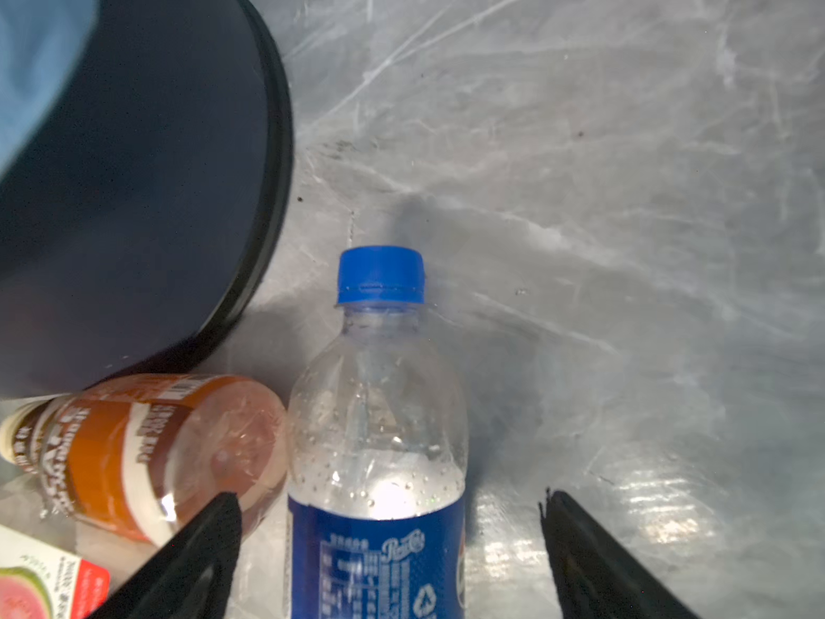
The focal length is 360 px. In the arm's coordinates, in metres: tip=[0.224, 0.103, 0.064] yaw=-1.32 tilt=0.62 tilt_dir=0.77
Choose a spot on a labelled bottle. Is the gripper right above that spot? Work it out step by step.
Labelled bottle: pixel (377, 412)
Where the gripper would land: (387, 510)
Error right in the image ≈ -0.006 m
Error up in the image ≈ 0.022 m
Image right, in the arm's axes = (cos(yaw), sin(yaw)) = (cos(-1.32), sin(-1.32)) = (0.248, -0.969)
Image up, in the arm's axes = (-sin(yaw), cos(yaw)) = (0.969, 0.248)
Move = error right × image right + error up × image up = -0.006 × (0.248, -0.969) + 0.022 × (0.969, 0.248) = (0.020, 0.011) m
New position = tip + move = (0.224, 0.103) + (0.020, 0.011) = (0.244, 0.114) m
Distance to move = √(0.020² + 0.011²) = 0.023 m
Lined up (within 0.02 m)? 0.023 ≥ 0.02, so no
